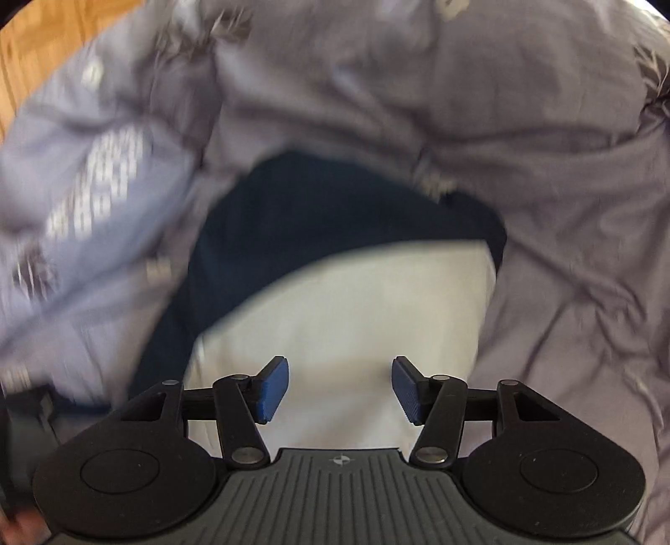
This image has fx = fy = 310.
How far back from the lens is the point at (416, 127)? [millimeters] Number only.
280
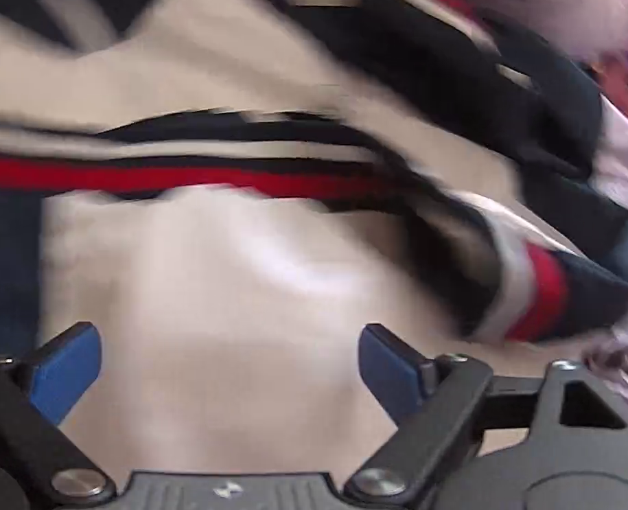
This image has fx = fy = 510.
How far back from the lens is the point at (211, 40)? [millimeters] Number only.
291
